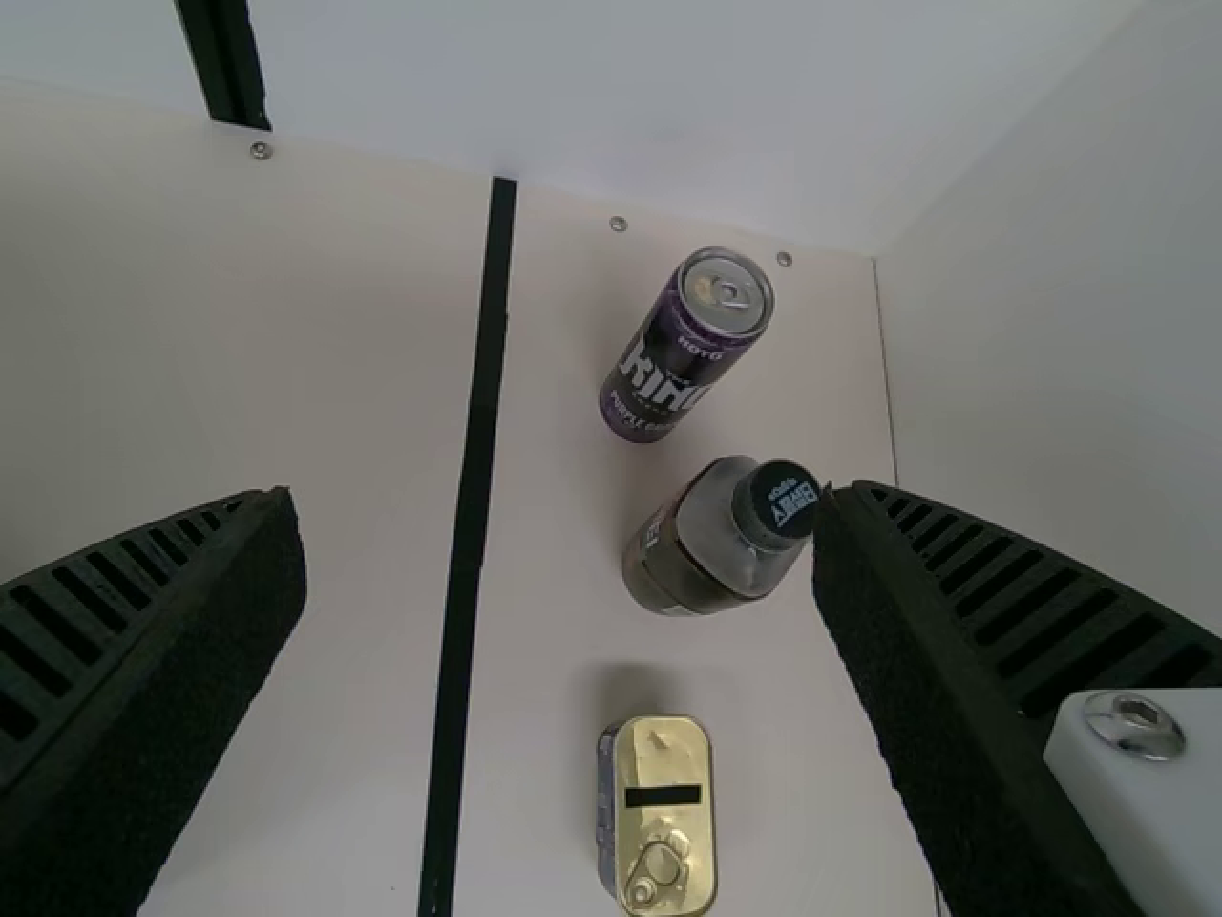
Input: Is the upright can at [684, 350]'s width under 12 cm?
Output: yes
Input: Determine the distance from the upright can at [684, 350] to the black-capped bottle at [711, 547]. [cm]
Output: 10.7 cm
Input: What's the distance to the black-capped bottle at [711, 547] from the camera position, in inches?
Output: 14.5 in
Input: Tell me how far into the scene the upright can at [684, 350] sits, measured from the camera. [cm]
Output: 40.1 cm
